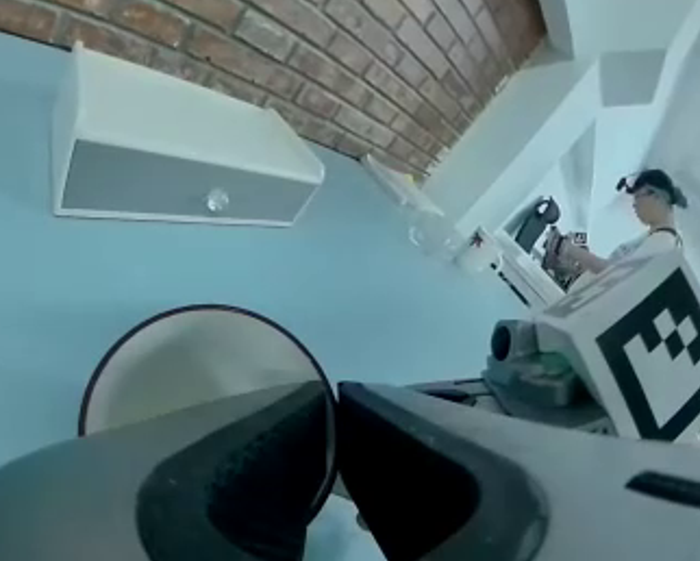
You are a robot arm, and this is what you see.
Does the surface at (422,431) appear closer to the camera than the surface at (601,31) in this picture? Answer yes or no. Yes.
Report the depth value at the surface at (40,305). ~14.0 cm.
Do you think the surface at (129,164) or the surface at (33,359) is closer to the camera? The surface at (33,359).
